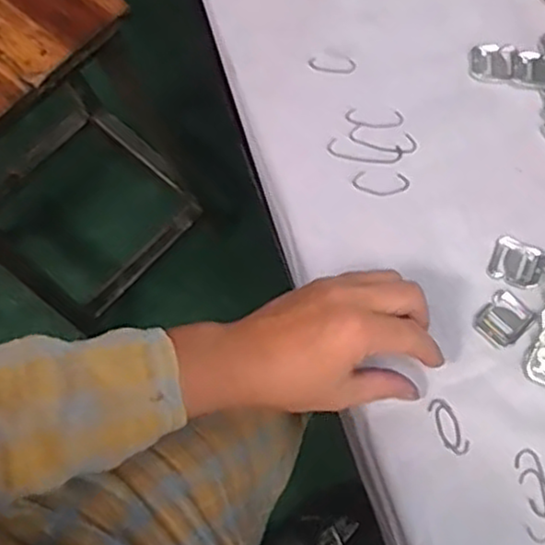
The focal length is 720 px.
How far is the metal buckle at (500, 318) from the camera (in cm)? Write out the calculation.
Opposite edges: (521, 301), (486, 340)
True span ≈ 3.5 cm
Span in the image = √((521 - 486)² + (340 - 301)²) = 52 px
Distance = focal length × true span / span in the image = 720 × 3.5 / 52 = 48.5 cm
